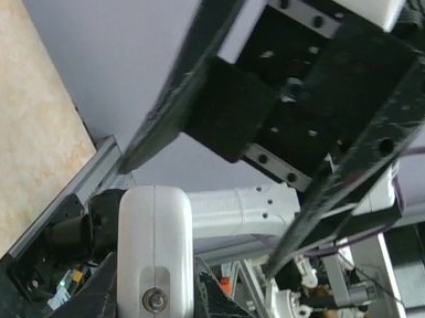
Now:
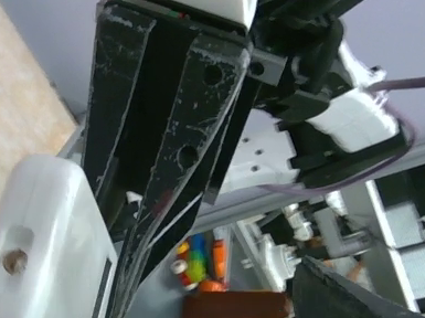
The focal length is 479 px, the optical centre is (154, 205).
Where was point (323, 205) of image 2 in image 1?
[332, 253]
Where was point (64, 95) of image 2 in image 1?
[85, 120]
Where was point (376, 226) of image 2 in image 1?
[384, 277]
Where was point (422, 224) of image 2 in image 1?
out of view
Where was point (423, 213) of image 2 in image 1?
out of view
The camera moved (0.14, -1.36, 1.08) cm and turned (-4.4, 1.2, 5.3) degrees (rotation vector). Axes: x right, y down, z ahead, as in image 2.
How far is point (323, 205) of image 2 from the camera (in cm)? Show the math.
In image 1: (332, 253)
Lens distortion: small
Without the rotation = (332, 253) rotated by (4.4, -1.2, -5.3) degrees = (322, 200)
Parallax in y = 200 - 205 = -5 px, too small to triangulate
Estimated depth: about 107.0 cm
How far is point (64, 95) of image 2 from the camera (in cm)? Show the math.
In image 1: (85, 120)
Lens distortion: small
Without the rotation = (85, 120) rotated by (4.4, -1.2, -5.3) degrees = (64, 89)
Parallax in y = 89 - 95 = -6 px, too small to triangulate
Estimated depth: about 84.4 cm
